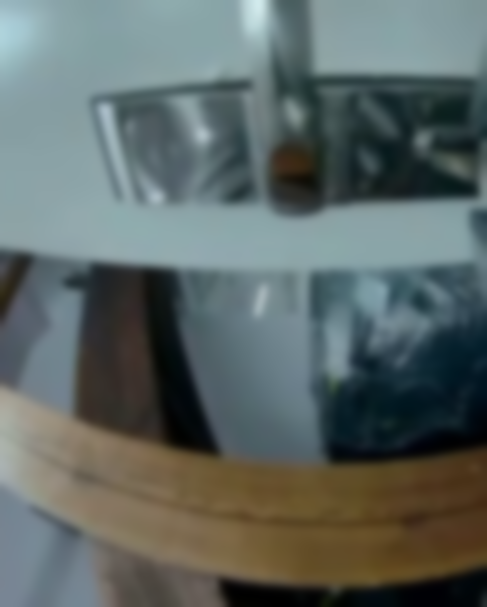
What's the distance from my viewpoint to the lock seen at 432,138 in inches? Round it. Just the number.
4
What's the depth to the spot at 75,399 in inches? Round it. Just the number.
27
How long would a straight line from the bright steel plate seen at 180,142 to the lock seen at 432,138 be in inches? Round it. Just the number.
5
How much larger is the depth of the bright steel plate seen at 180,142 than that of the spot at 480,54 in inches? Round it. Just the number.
3
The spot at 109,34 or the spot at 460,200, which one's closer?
spot at 109,34
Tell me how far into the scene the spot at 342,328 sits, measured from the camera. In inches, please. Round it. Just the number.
29
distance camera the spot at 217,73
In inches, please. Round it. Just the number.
4
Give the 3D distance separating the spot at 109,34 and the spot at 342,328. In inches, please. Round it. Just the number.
29
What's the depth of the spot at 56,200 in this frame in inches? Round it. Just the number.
8
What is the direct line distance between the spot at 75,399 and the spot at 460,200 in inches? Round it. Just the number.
32
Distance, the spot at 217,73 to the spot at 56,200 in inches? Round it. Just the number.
6
